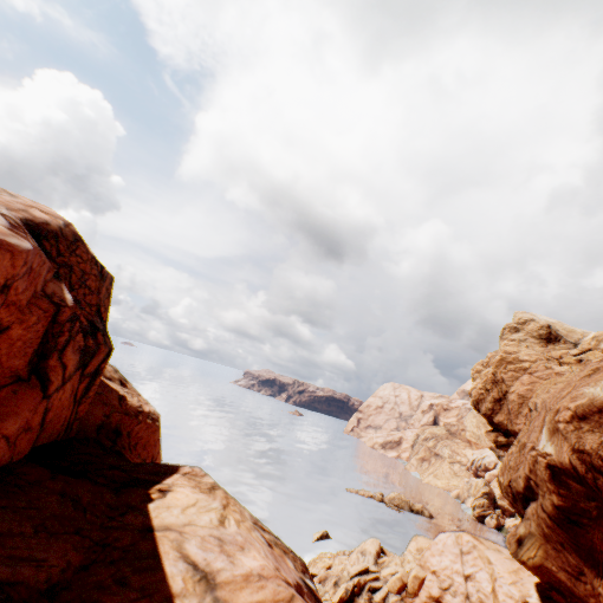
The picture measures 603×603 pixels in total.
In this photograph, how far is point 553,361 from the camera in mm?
57888

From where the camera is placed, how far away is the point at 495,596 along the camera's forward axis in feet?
86.1

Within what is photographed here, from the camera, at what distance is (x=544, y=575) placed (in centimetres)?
2153

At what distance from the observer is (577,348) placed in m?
60.3

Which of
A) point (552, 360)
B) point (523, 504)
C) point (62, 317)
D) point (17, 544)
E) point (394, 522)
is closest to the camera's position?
point (17, 544)

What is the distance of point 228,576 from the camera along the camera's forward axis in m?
8.49

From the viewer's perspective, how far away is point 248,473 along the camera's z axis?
67998 millimetres

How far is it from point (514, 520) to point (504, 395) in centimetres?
3880

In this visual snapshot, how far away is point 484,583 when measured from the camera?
27.7 m

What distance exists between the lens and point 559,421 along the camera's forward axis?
19750 millimetres

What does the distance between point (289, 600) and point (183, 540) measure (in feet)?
9.55

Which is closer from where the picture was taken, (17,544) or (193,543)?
(17,544)

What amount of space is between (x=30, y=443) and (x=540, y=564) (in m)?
27.5

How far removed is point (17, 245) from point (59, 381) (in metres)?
4.90

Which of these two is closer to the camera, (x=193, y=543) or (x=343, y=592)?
(x=193, y=543)

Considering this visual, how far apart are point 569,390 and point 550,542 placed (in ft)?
29.6

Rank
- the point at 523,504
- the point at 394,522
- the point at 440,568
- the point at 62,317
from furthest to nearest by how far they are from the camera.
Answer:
the point at 394,522 → the point at 440,568 → the point at 523,504 → the point at 62,317

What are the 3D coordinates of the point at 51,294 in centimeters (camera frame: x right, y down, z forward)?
(-775, -14, 1189)

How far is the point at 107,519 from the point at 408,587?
3187cm

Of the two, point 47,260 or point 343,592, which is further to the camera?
point 343,592

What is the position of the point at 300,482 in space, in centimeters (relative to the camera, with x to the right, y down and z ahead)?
(-6, 3538, 7095)

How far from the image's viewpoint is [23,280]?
9421 millimetres

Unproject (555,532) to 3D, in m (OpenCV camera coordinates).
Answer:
(14.59, 13.35, 20.67)
